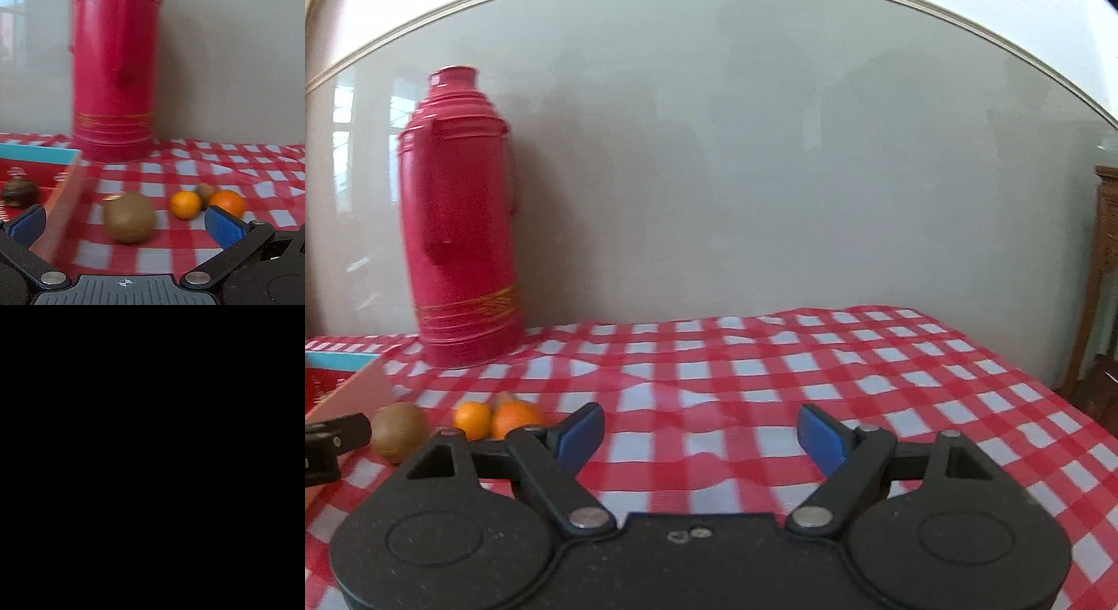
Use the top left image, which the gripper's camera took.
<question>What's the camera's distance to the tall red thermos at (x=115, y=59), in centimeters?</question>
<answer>33.1</answer>
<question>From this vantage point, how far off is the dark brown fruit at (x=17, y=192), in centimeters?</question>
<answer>25.2</answer>
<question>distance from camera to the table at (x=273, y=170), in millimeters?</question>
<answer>374</answer>
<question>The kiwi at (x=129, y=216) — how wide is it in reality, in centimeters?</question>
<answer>5.0</answer>
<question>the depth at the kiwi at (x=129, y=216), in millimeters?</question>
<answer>215</answer>
